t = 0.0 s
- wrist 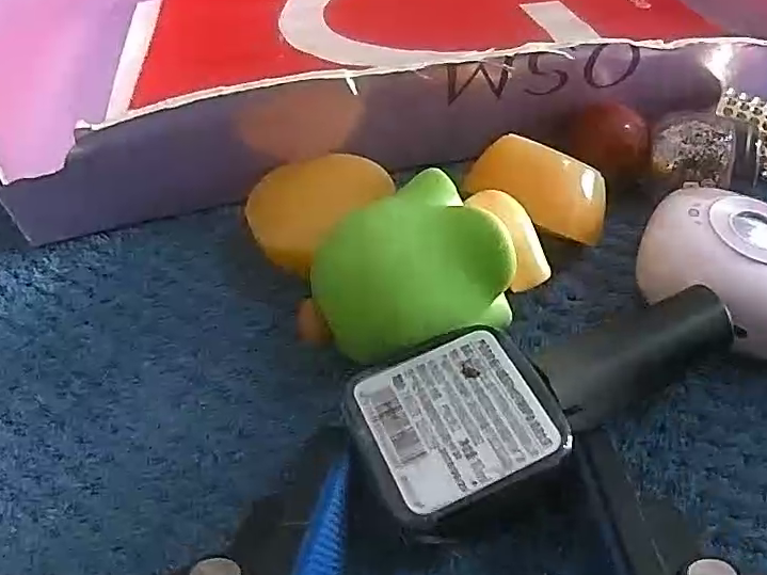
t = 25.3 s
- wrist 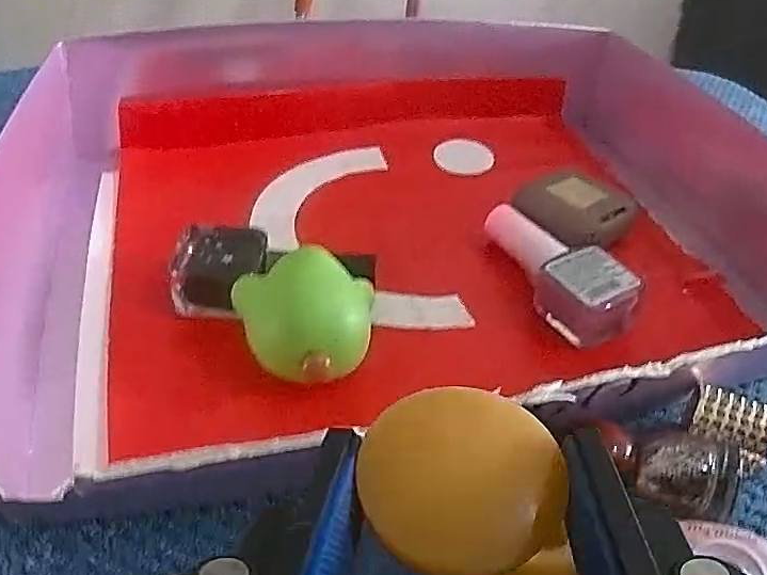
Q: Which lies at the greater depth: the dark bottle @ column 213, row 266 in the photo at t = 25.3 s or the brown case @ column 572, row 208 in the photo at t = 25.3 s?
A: brown case
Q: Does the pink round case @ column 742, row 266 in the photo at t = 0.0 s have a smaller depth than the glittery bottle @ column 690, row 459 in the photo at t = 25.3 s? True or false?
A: True
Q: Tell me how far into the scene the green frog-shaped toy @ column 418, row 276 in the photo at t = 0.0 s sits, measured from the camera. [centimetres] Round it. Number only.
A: 13
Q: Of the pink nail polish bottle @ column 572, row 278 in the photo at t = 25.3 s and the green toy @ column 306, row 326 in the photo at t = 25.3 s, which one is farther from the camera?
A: pink nail polish bottle
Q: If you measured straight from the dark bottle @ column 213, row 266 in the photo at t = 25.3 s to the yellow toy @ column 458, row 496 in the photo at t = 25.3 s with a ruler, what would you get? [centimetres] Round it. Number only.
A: 15
